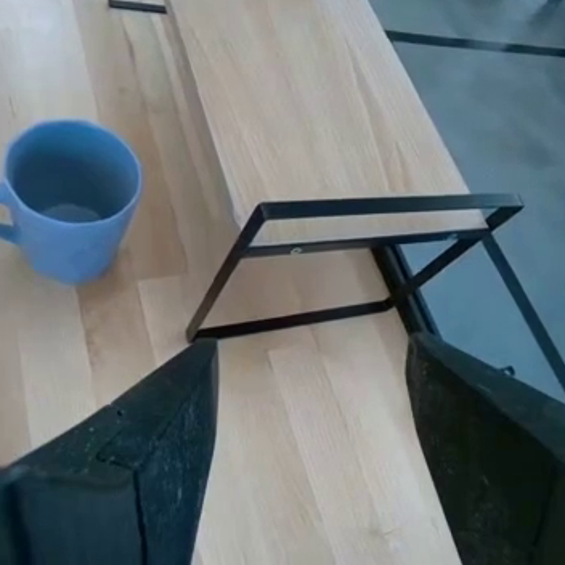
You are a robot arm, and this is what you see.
[request] What gripper opening do I need for the mug located at <69, 186>? Answer in a sentence.
[reply] The real width of the mug located at <69, 186> is roughly 3 inches.
